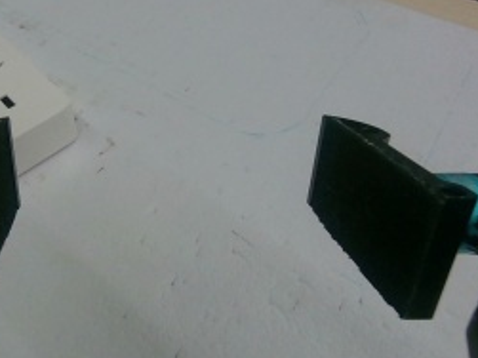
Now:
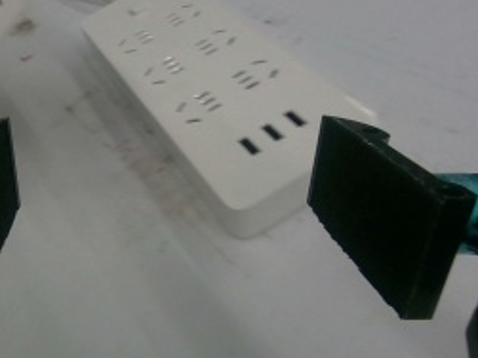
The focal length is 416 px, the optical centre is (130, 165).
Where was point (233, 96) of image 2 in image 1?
out of view
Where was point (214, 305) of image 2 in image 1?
out of view
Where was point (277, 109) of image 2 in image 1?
out of view
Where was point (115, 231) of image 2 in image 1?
out of view
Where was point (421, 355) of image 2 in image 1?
[85, 281]
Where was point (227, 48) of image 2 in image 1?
out of view
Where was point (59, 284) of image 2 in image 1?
out of view
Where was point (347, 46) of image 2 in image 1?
[79, 49]
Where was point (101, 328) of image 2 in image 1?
out of view
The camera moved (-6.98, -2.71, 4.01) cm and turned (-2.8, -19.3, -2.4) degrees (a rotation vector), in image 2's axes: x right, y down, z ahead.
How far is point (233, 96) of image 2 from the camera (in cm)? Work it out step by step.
Match in image 1: out of view, so can't triangulate
Depth ≈ 23.2 cm
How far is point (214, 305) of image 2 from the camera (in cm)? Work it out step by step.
Match in image 1: out of view, so can't triangulate
Depth ≈ 19.5 cm
